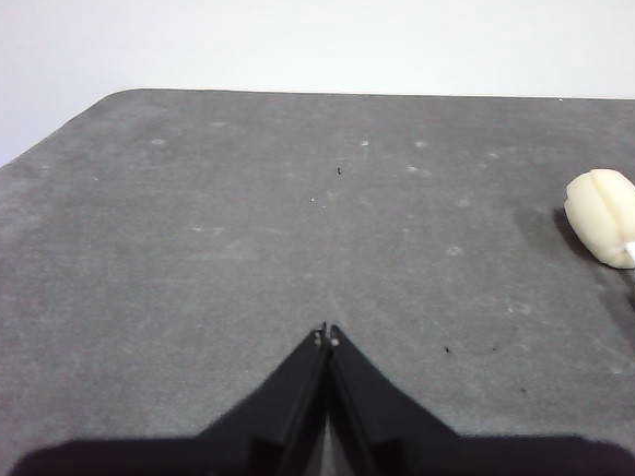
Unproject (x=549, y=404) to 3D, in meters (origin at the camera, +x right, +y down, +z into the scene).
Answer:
(0.121, 0.087, 0.258)

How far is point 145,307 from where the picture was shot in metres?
0.32

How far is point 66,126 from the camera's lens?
0.60 meters

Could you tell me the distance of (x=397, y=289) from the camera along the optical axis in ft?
1.11

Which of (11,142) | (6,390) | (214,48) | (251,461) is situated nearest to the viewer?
(251,461)

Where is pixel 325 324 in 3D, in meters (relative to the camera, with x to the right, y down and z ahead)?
(0.005, 0.053, 0.299)

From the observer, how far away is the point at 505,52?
2.247 ft

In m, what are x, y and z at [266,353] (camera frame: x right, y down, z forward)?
(-0.030, 0.067, 0.288)

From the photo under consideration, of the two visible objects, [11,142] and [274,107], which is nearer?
[274,107]

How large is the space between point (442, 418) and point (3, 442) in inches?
8.38

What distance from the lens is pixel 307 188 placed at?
46.7 centimetres

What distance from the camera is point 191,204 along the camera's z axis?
0.44m

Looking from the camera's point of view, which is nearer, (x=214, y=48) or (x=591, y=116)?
(x=591, y=116)

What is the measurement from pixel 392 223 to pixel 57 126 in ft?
1.98

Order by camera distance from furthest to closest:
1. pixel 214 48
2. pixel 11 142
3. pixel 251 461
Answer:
pixel 11 142, pixel 214 48, pixel 251 461

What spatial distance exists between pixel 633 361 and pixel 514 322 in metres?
0.07

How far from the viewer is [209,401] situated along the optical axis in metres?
0.26

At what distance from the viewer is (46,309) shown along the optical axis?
0.32 meters

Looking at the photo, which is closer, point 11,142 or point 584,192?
point 584,192

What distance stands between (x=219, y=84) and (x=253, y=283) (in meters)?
0.47

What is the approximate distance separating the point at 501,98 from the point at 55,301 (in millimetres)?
626

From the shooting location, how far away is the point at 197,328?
1.002 feet

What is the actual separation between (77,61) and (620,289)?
0.73 meters
